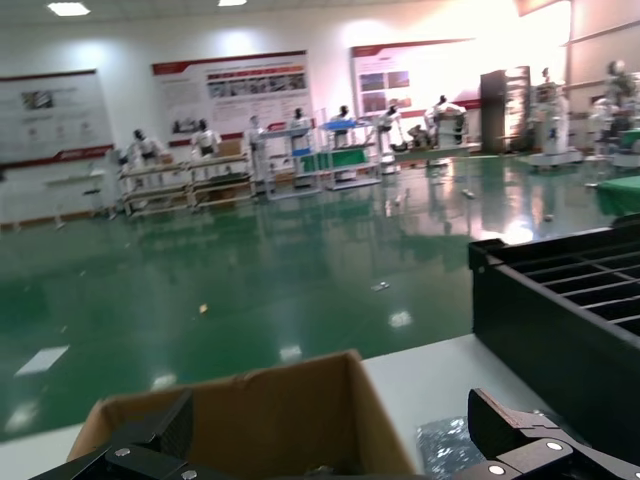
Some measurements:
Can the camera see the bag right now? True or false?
true
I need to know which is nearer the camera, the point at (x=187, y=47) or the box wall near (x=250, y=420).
the box wall near (x=250, y=420)
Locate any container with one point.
(x=560, y=300)
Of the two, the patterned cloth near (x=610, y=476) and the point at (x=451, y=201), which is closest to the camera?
I can't answer that: there isn't a patterned cloth in the photo.
